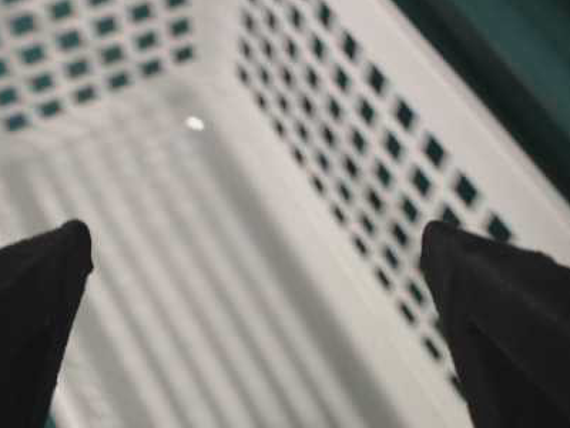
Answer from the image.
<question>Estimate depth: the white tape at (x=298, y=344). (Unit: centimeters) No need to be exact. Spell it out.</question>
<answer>not visible</answer>
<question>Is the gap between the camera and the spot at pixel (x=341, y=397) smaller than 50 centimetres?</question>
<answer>yes</answer>
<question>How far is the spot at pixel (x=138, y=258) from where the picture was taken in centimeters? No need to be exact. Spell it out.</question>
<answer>thirty-seven centimetres</answer>
